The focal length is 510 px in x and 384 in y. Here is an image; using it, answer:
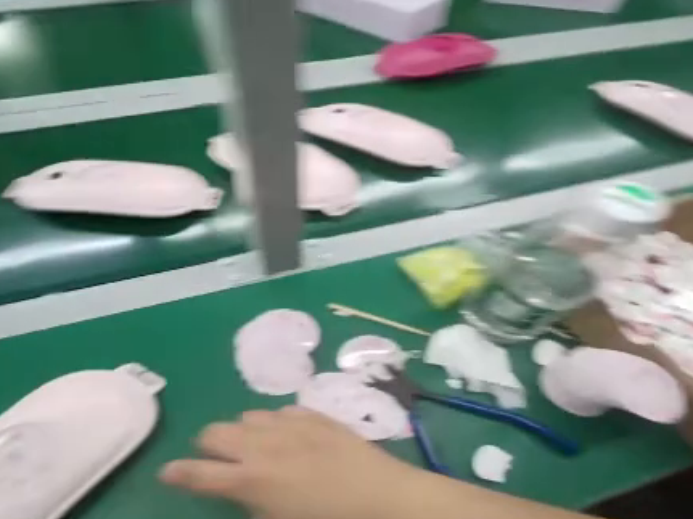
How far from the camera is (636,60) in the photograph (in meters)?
0.914

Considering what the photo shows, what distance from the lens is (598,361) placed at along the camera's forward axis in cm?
40.1

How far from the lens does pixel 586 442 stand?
1.237ft

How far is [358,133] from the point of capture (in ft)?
1.923

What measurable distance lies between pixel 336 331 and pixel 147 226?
9.64 inches

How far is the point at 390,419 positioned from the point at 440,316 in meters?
0.124

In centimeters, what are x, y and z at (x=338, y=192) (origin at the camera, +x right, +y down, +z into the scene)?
(-0.9, -9.1, 53.2)

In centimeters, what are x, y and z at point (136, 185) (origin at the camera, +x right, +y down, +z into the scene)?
(-21.0, -9.6, 50.3)

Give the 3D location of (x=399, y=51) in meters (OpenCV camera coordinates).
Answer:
(0.074, -0.385, 0.730)

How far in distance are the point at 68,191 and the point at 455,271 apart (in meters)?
0.389

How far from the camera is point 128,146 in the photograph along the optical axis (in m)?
0.677

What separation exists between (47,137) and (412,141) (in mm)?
477

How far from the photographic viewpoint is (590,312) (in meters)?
0.408

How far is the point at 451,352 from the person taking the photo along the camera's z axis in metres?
0.406

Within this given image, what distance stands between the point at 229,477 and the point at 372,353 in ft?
0.574

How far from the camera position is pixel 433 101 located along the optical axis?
0.682 metres

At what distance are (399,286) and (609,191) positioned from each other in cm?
23.9

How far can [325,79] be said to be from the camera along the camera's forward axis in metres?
0.682
